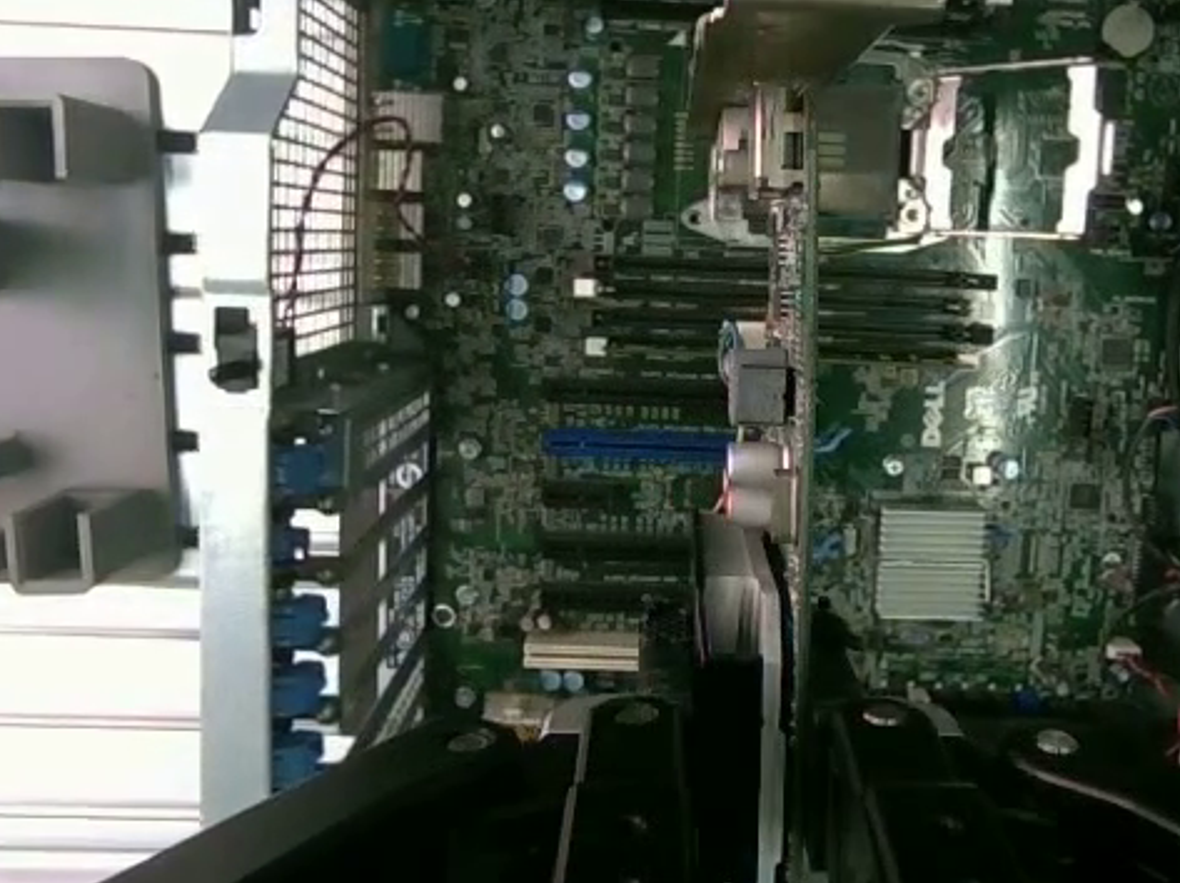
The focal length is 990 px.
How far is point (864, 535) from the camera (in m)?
0.39
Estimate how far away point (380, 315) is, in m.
0.35
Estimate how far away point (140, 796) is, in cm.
40.8
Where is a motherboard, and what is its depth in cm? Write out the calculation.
Pixel: (979, 248)
Endpoints: (420, 320), (1158, 293)
Span in pixels = sqrt((1158 - 420)^2 + (320 - 293)^2) = 738 px
True span ≈ 28.7 cm
Distance from the camera = focal length * true span / span in pixels = 990 * 28.7 / 738 = 38.5 cm
